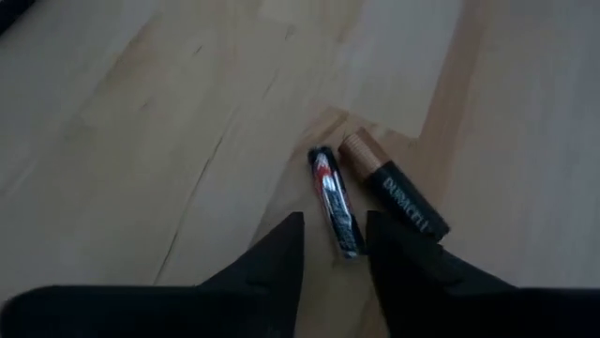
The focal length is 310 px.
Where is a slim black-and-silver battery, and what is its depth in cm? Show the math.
Pixel: (335, 201)
Edge pixels: (316, 147), (353, 257)
Span in the image = sqrt((353 - 316)^2 + (257 - 147)^2) = 116 px
Physical span: about 4.3 cm
Distance from the camera = focal length * physical span / span in the image = 310 * 4.3 / 116 = 11.5 cm
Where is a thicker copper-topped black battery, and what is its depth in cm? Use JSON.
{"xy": [394, 195], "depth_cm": 10.8}
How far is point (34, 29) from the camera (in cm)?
14.0
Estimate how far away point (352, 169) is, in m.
0.117
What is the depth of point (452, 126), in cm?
12.9
